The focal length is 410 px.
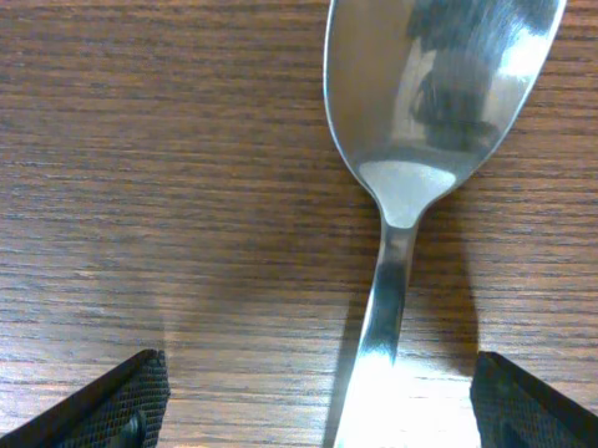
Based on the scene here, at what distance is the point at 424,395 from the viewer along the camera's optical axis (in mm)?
101

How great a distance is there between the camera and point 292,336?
0.326 feet

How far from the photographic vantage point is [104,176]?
0.093 meters

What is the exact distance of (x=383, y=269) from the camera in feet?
0.304

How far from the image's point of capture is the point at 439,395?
101 millimetres

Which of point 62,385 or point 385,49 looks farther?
point 62,385

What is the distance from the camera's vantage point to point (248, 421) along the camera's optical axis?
10.5 centimetres

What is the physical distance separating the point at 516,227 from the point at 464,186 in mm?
16

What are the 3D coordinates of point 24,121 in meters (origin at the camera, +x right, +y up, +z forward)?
(-0.061, 0.023, 0.092)

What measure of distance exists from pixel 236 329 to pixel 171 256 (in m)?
0.023

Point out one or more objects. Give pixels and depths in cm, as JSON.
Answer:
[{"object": "spoon", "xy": [437, 101], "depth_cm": 7.5}, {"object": "table", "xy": [69, 148], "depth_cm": 9.2}]

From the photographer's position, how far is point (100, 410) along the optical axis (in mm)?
69

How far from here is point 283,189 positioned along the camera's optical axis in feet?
0.303

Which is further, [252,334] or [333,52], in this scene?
[252,334]

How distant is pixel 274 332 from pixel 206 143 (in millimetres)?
48

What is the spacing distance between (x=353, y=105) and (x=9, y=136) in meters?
0.077

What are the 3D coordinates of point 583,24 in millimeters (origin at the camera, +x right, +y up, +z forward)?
(60, 42, 82)
